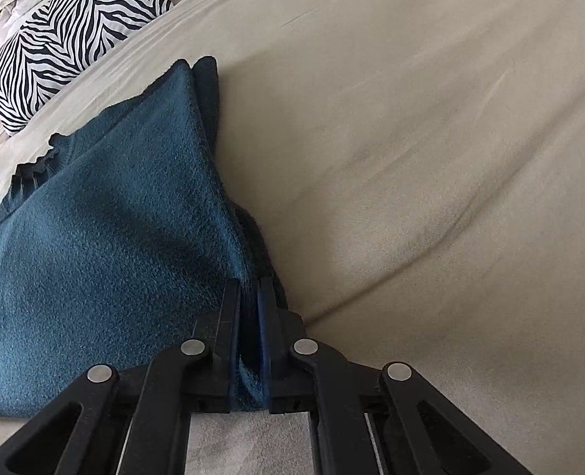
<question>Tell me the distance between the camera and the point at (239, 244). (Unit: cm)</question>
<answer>I'd say 12.4 cm.</answer>
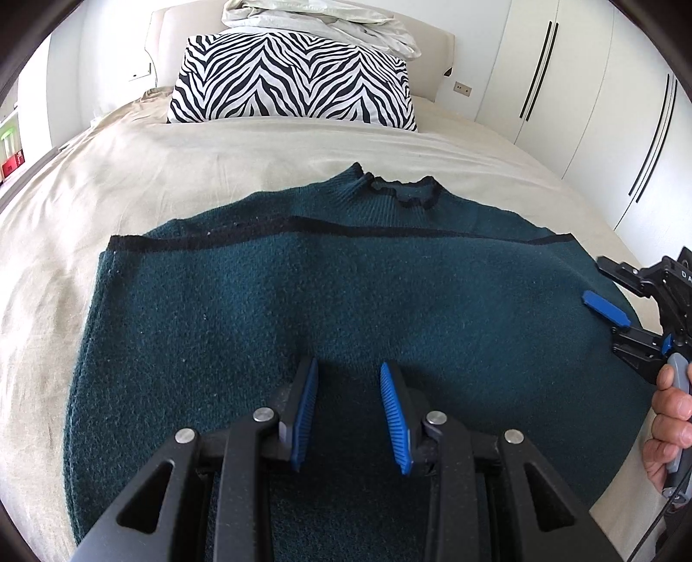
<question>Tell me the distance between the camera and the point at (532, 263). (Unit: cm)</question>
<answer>I'd say 18.1 cm.</answer>
